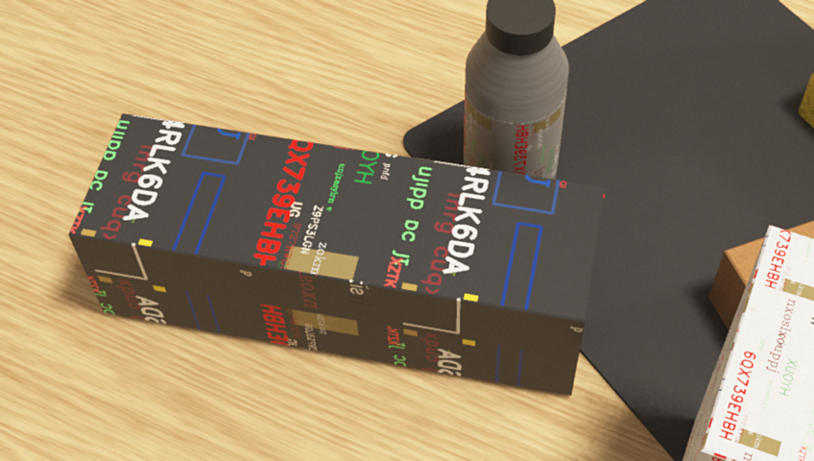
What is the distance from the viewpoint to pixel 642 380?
22.00 inches

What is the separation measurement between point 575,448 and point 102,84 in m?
0.326

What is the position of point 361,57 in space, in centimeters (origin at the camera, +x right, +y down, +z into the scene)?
(-2.5, -9.6, 67.9)

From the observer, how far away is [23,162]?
64.4 cm

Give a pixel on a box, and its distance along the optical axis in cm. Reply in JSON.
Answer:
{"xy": [343, 251], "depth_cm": 52.2}

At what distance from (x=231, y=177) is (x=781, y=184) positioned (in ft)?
0.908

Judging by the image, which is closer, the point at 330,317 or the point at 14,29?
the point at 330,317

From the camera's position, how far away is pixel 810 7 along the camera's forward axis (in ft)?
2.265

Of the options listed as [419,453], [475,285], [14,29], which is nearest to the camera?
[475,285]

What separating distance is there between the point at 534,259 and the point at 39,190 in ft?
0.891

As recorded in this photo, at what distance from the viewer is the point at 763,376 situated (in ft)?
1.272

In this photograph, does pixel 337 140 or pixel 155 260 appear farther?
pixel 337 140

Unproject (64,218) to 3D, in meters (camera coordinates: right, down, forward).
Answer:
(-0.174, -0.006, 0.623)

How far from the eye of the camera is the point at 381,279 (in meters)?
0.513

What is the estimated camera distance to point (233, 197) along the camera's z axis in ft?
1.770

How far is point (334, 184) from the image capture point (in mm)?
542

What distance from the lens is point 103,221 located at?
534mm

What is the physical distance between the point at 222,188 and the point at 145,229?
3.8 centimetres
